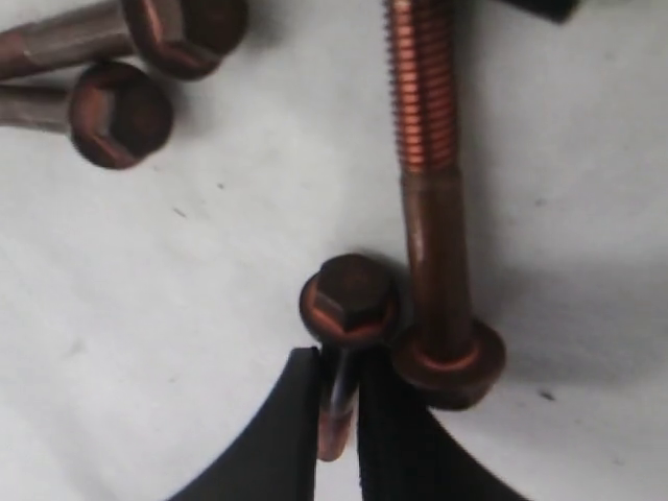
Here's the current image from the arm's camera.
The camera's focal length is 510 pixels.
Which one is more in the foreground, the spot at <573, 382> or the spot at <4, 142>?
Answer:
the spot at <573, 382>
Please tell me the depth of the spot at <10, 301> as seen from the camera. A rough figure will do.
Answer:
approx. 0.16 m
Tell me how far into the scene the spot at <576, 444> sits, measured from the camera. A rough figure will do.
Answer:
approx. 0.10 m
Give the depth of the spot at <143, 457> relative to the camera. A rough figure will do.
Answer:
approx. 0.19 m
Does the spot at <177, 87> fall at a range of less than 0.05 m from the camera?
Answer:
nope
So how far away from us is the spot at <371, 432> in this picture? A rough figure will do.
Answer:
approx. 0.09 m
